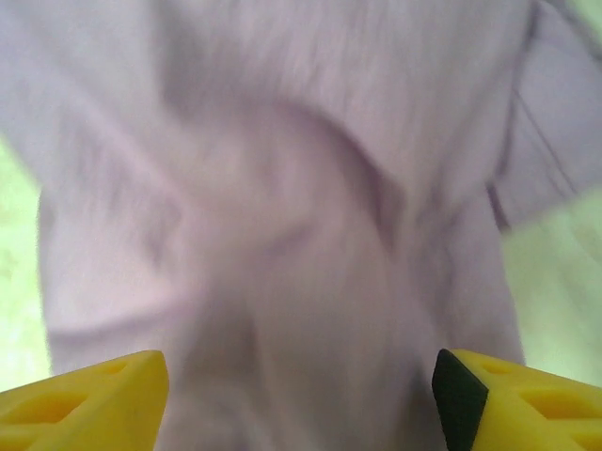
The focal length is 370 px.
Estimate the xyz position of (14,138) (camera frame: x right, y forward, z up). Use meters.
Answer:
(-0.133, 0.170, 0.042)

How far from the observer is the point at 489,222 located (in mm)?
140

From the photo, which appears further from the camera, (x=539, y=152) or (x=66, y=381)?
(x=539, y=152)

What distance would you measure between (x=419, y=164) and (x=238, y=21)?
93mm

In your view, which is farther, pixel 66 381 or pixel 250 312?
pixel 250 312

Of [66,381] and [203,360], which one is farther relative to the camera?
[203,360]

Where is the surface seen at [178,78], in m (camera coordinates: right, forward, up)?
(-0.052, 0.154, 0.064)

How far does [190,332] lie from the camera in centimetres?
15.2

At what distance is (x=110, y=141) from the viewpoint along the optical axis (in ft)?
0.531

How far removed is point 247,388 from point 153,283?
59 millimetres

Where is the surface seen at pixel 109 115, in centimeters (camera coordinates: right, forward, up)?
(-8.4, 16.1, 5.0)

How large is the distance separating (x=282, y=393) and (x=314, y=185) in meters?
0.083

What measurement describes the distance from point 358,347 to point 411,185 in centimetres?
6.5

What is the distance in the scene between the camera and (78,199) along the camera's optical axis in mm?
167

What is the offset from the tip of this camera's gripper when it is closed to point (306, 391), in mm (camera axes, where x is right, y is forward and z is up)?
(1, 51, -28)

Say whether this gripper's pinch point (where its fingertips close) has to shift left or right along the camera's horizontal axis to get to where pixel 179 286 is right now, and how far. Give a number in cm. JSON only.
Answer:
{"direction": "left", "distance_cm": 5.1}

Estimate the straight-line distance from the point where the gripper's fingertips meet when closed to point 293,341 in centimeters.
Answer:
5.3

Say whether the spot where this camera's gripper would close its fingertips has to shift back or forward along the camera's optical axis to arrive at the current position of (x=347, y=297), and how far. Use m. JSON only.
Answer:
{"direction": "forward", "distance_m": 0.049}

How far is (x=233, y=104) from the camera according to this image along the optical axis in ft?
0.497

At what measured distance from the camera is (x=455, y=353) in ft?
0.282

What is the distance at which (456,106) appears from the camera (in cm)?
14.1

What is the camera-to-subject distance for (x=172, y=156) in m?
0.153

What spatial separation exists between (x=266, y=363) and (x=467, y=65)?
140 millimetres

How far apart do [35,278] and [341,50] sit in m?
0.173

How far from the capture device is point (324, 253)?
14.4 centimetres
